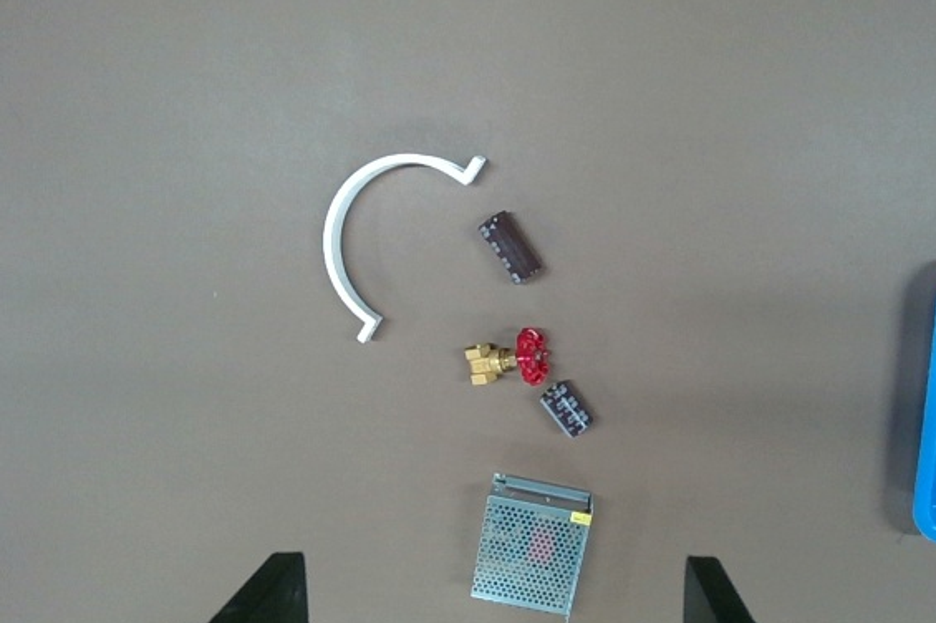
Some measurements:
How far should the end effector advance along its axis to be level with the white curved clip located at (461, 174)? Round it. Roughly 41 cm ahead of the tips.
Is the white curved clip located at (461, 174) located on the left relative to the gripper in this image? Yes.
